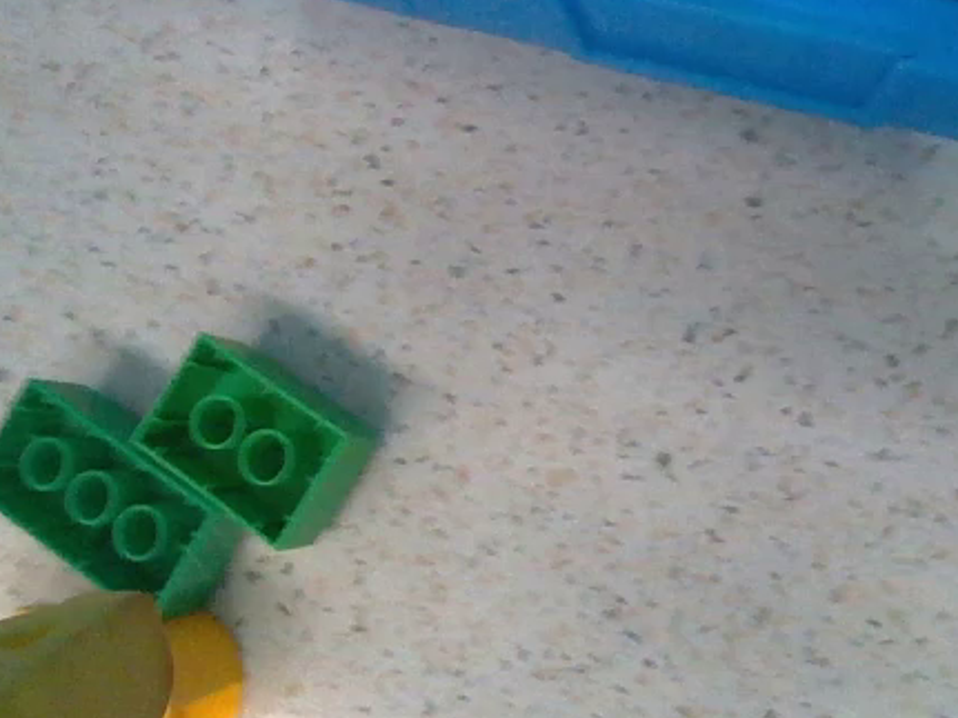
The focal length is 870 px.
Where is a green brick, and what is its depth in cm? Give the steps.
Location: (252, 436)
Edges: (172, 385), (343, 501)
Span in the image = sqrt((343 - 172)**2 + (501 - 385)**2) = 207 px
True span ~ 5.1 cm
Depth = focal length * true span / span in the image = 870 * 5.1 / 207 = 21.4 cm
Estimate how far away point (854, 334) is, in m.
0.208
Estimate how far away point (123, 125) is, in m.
0.252
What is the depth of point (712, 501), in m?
0.207
